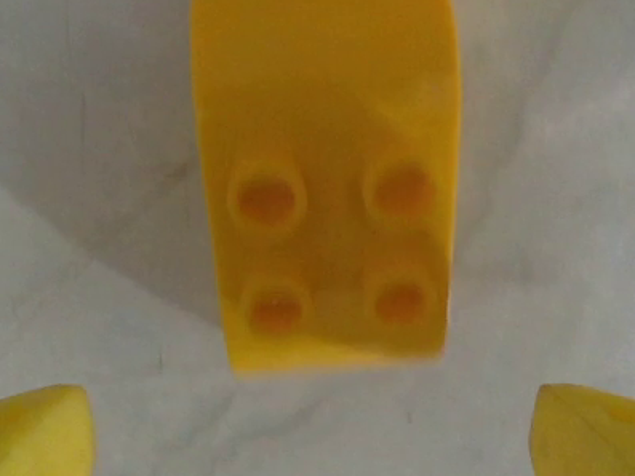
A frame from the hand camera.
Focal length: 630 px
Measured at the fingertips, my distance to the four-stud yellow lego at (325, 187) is 3.8 cm.
